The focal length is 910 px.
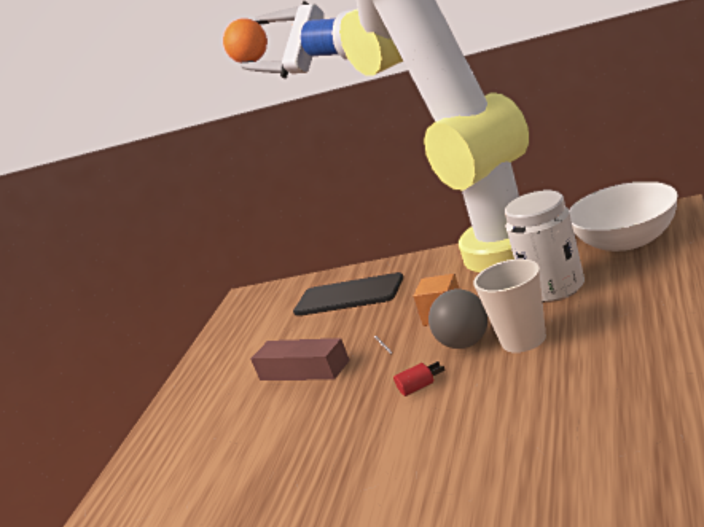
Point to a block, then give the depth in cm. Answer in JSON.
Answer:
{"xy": [301, 360], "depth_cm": 105.3}

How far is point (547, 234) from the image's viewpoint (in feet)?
3.29

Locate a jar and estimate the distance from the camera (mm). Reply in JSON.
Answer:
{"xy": [547, 242], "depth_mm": 1006}

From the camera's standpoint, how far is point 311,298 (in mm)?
1255

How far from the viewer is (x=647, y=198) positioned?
1147 mm

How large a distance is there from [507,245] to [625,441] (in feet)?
1.35

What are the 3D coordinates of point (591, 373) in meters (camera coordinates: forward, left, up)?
(0.884, -0.238, -0.109)

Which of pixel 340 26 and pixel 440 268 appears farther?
pixel 340 26

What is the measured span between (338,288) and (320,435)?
0.34 m

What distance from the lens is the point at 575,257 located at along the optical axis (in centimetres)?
103.0

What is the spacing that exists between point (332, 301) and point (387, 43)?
0.36 meters

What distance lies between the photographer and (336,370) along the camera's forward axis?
1050 millimetres

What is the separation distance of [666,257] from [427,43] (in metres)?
0.38

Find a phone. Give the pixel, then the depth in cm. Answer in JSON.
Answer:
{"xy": [349, 293], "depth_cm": 122.8}

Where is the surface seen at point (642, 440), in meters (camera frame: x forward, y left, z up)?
(0.766, -0.253, -0.153)

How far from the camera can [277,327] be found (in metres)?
1.23

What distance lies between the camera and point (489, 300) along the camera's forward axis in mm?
941

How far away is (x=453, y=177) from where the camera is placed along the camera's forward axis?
1136mm

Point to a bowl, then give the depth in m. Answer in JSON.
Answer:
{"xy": [625, 212], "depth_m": 1.161}
